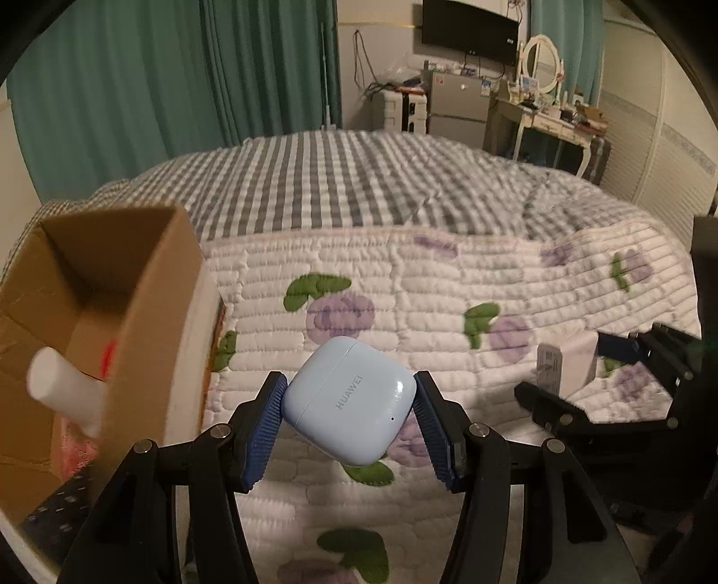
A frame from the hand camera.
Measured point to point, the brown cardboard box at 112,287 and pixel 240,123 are 82.3 inches apart.
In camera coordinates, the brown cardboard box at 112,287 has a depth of 7.5 inches.
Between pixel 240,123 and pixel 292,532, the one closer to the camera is pixel 292,532.
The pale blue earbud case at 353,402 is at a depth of 3.9 inches.
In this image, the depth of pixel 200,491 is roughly 1.9 inches.
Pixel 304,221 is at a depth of 9.7 inches.
